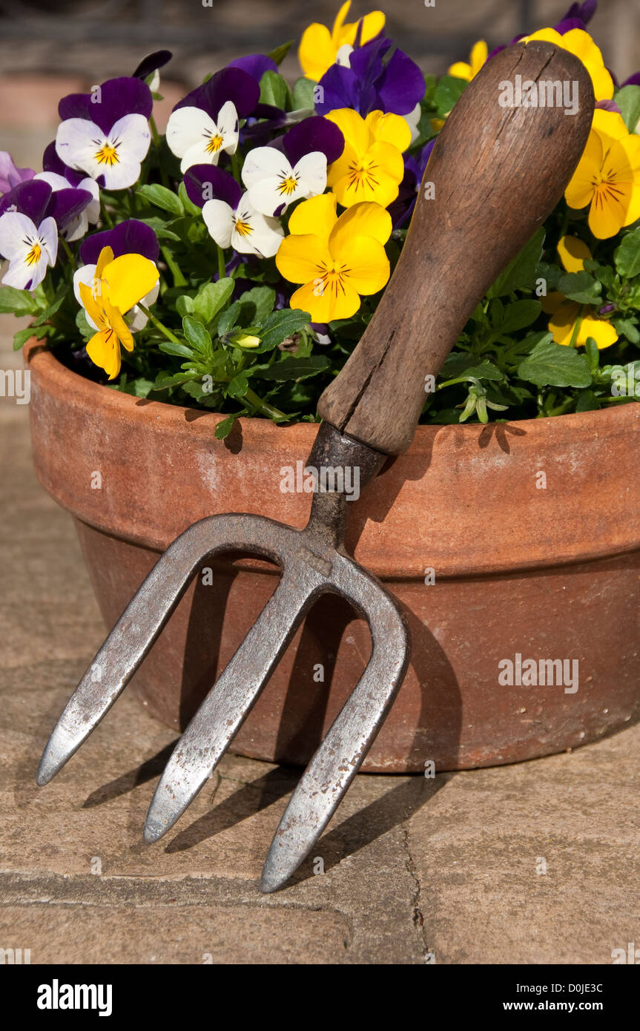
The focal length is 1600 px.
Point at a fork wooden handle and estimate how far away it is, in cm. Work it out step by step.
Pixel: (463, 236)
Edges: (357, 437), (562, 50)
Apparent size = sqrt((562 - 357)**2 + (437 - 50)**2) = 438 px
Real size ~ 12.4 cm
Distance = focal length * real size / apparent size = 1600 * 12.4 / 438 = 45.3 cm
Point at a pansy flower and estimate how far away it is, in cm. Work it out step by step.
Pixel: (114, 304)
Edges: (101, 368), (126, 255)
Apparent size = sqrt((126 - 101)**2 + (368 - 255)**2) = 116 px
Real size ~ 3.5 cm
Distance = focal length * real size / apparent size = 1600 * 3.5 / 116 = 48.3 cm
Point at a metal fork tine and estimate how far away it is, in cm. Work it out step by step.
Pixel: (338, 756)
Edges: (266, 892), (404, 621)
Apparent size = sqrt((404 - 266)**2 + (892 - 621)**2) = 304 px
Real size ~ 8.9 cm
Distance = focal length * real size / apparent size = 1600 * 8.9 / 304 = 46.8 cm
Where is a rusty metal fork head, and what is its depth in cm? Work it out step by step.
Pixel: (256, 653)
Edges: (153, 840), (368, 447)
Apparent size = sqrt((368 - 153)**2 + (840 - 447)**2) = 448 px
Real size ~ 13.4 cm
Distance = focal length * real size / apparent size = 1600 * 13.4 / 448 = 47.9 cm
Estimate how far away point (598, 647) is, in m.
0.53
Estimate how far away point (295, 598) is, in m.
0.48
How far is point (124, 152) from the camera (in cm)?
53.3
